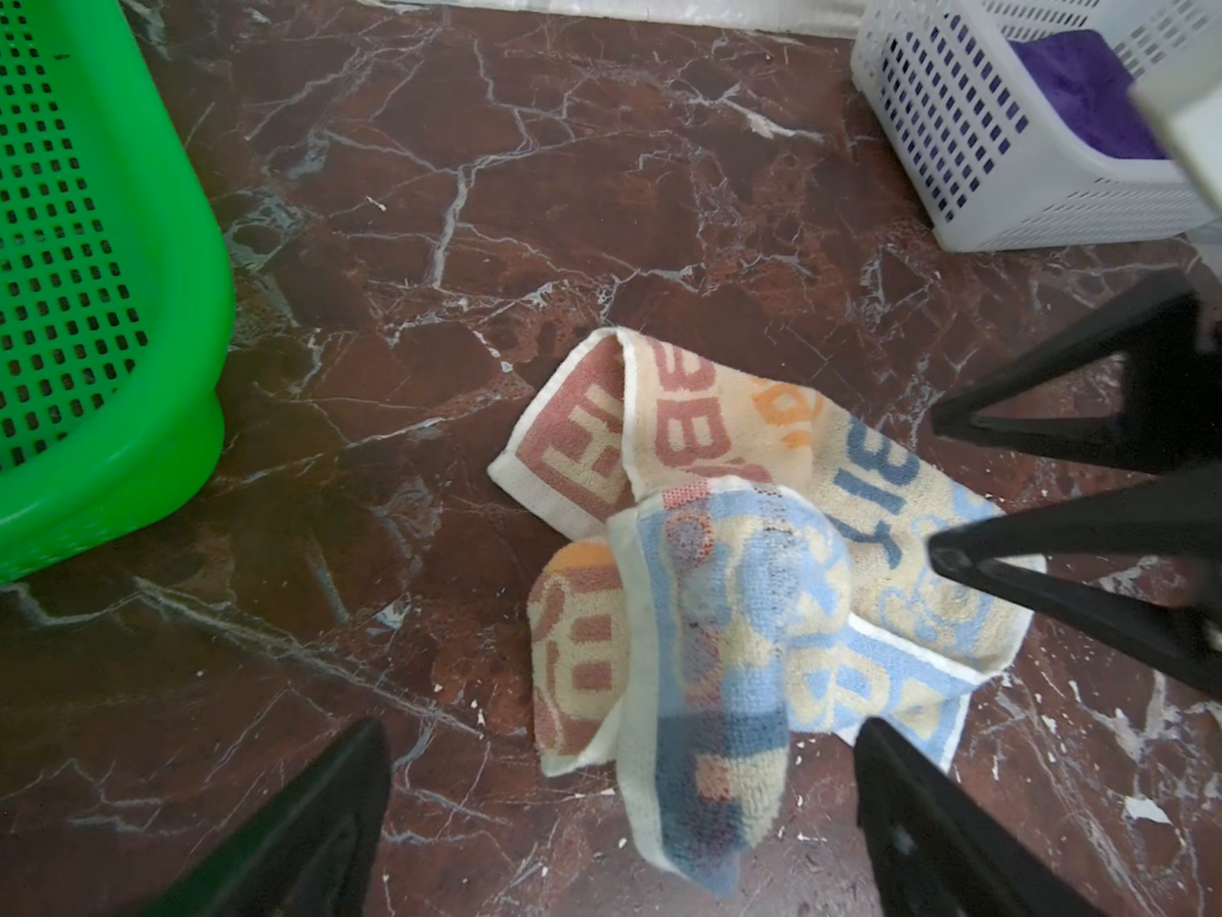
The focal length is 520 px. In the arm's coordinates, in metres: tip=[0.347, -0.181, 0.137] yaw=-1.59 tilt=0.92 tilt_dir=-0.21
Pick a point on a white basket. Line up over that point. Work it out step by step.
White basket: at (1015, 186)
Going straight down, the gripper lands at: (542, 729)
Gap right in the picture ≈ 0.265 m
Gap up in the picture ≈ 0.278 m
Picture right, in the arm's axes = (cos(yaw), sin(yaw)) = (cos(-1.59), sin(-1.59)) = (-0.019, -1.000)
Picture up, in the arm's axes = (-sin(yaw), cos(yaw)) = (1.000, -0.019)
Move = gap right · picture right + gap up · picture up = 0.265 · (-0.019, -1.000) + 0.278 · (1.000, -0.019) = (0.273, -0.270) m
New position = tip + move = (0.347, -0.181) + (0.273, -0.270) = (0.620, -0.451) m
Distance to move = √(0.273² + (-0.270)²) = 0.384 m
Already lined up (within 0.02 m)? 0.384 ≥ 0.02, so no
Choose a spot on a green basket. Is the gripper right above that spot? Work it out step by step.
Green basket: at (63, 281)
Going straight down, the gripper lands at: (542, 729)
Gap right in the picture ≈ -0.210 m
Gap up in the picture ≈ 0.160 m
Picture right, in the arm's axes = (cos(yaw), sin(yaw)) = (cos(-1.59), sin(-1.59)) = (-0.019, -1.000)
Picture up, in the arm's axes = (-sin(yaw), cos(yaw)) = (1.000, -0.019)
Move = gap right · picture right + gap up · picture up = -0.210 · (-0.019, -1.000) + 0.160 · (1.000, -0.019) = (0.164, 0.207) m
New position = tip + move = (0.347, -0.181) + (0.164, 0.207) = (0.511, 0.026) m
Distance to move = √(0.164² + 0.207²) = 0.264 m
Lined up (within 0.02 m)? 0.264 ≥ 0.02, so no
